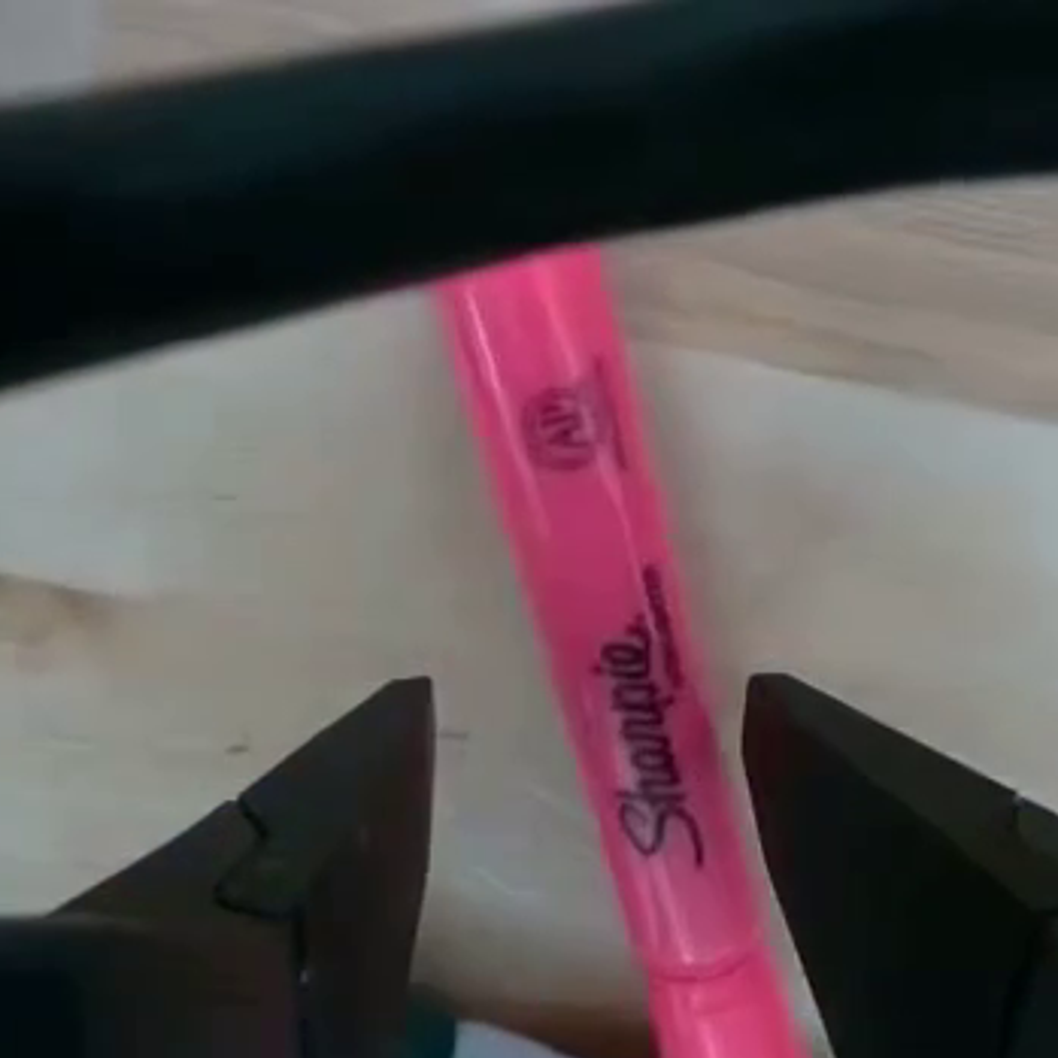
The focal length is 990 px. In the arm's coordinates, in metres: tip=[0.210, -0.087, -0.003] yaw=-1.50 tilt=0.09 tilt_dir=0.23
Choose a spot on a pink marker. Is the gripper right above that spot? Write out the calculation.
Pink marker: pixel (577, 519)
Going straight down, the gripper lands at: (600, 726)
Gap right in the image ≈ -0.002 m
Gap up in the image ≈ 0.023 m
Image right, in the arm's axes = (cos(yaw), sin(yaw)) = (cos(-1.50), sin(-1.50)) = (0.071, -0.997)
Image up, in the arm's axes = (-sin(yaw), cos(yaw)) = (0.997, 0.071)
Move = gap right * image right + gap up * image up = -0.002 * (0.071, -0.997) + 0.023 * (0.997, 0.071) = (0.023, 0.004) m
Target = tip + move = (0.210, -0.087) + (0.023, 0.004) = (0.233, -0.083) m
Length of the move = sqrt(0.023^2 + 0.004^2) = 0.023 m
Lined up (within 0.02 m)? 0.023 >= 0.02, so no
